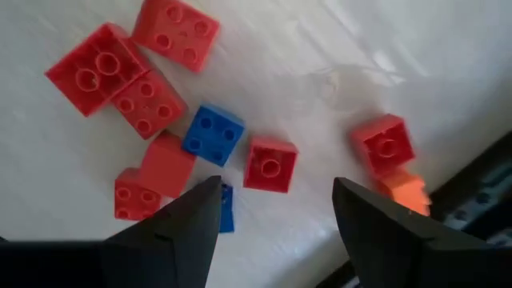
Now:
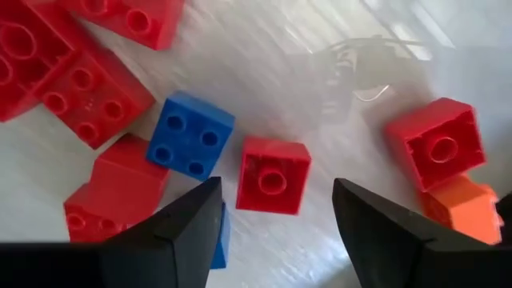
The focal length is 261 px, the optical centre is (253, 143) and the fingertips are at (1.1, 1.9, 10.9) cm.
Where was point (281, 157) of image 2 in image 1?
[277, 150]
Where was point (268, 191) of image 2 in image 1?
[267, 175]
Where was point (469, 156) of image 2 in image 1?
[404, 153]
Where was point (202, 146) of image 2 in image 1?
[223, 140]
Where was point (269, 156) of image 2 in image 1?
[269, 149]
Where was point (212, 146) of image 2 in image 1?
[229, 140]
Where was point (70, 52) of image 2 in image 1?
[142, 71]
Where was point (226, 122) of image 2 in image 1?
[240, 123]
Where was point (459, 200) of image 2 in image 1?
[398, 184]
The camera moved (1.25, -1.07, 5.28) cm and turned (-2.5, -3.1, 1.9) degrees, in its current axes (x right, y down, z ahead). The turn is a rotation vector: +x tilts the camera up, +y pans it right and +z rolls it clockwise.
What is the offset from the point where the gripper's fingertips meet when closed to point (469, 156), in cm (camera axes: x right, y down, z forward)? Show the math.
Match in image 1: (404, 153)
Lens distortion: small
Corrected for the turn = (404, 153) rotated by (2.5, 3.1, -1.9) degrees = (423, 136)
Parallax in x = 423 - 469 = -46 px
Pixels from centre = 423 - 253 = 170 px
Depth = (focal length × move right - pixels from centre × move ahead) / parallax = (261 × 1.25 - 170 × 5.28) / (-46) = (326.25 - 897.6) / (-46) = -571.35 / (-46) = 12.4 cm
Right of the camera = (x - centre x) × depth / focal length = (469 - 253) × 12.4 / 261 = 10.3 cm
Down from the camera = (y - centre y) × depth / focal length = (156 - 143) × 12.4 / 261 = 0.6 cm
Offset = (right, down, depth) - fingertips = (10.3, 0.6, 12.4) - (1.1, 1.9, 10.9) = (9.2, -1.3, 1.5) cm
Between the fingers? no
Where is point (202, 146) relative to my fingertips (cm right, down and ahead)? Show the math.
Match in image 1: (223, 140)
Lens distortion: small
Corrected for the turn = (223, 140) rotated by (2.5, 3.1, -1.9) degrees = (237, 129)
Parallax in x = 237 - 202 = 35 px
Pixels from centre = 237 - 253 = -16 px
Depth = (focal length × move right - pixels from centre × move ahead) / parallax = (261 × 1.25 - (-16) × 5.28) / 35 = (326.25 - (-84.48)) / 35 = 410.73 / 35 = 11.7 cm
Right of the camera = (x - centre x) × depth / focal length = (202 - 253) × 11.7 / 261 = -2.3 cm
Down from the camera = (y - centre y) × depth / focal length = (146 - 143) × 11.7 / 261 = 0.1 cm
Offset = (right, down, depth) - fingertips = (-2.3, 0.1, 11.7) - (1.1, 1.9, 10.9) = (-3.4, -1.8, 0.8) cm
Between the fingers? maybe
